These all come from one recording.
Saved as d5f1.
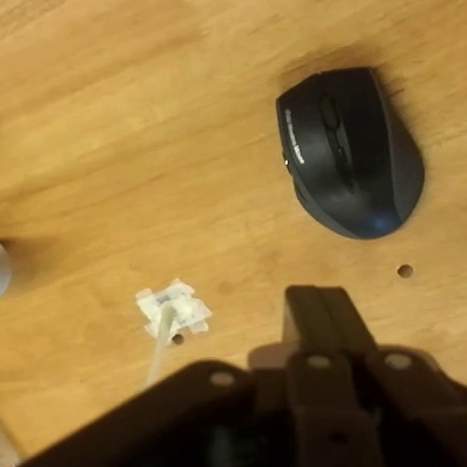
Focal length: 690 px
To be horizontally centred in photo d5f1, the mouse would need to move left.
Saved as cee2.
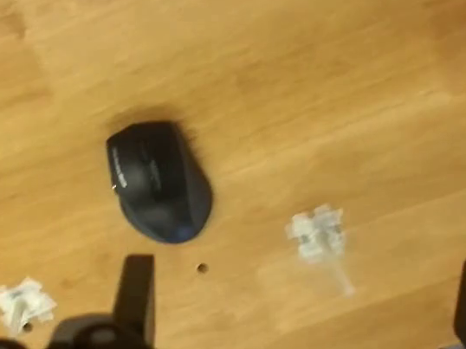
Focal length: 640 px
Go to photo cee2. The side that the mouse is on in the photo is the left.
